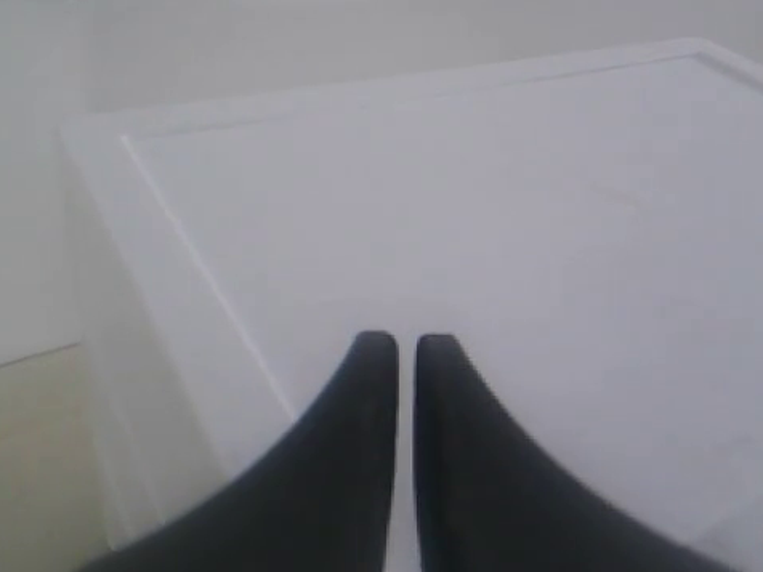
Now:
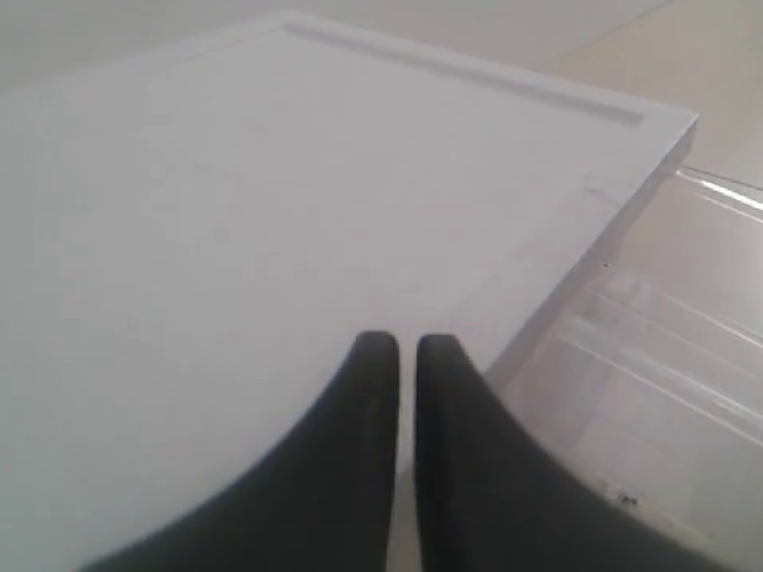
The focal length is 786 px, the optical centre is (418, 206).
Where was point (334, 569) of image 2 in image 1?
on the gripper
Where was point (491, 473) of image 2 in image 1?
on the gripper
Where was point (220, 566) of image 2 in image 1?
on the gripper
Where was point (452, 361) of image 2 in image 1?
on the gripper
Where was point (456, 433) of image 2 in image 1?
on the gripper
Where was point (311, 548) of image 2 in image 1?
on the gripper
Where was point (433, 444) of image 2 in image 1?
on the gripper
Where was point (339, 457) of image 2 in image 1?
on the gripper
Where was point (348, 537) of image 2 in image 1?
on the gripper
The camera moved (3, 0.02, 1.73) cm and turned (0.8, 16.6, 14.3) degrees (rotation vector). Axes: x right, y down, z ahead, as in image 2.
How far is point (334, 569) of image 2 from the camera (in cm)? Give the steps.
Same point in image 1: it moves with the camera, so can't triangulate
Depth ≈ 5.7 cm
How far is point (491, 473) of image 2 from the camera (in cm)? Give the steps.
Same point in image 1: it moves with the camera, so can't triangulate
Depth ≈ 7.6 cm
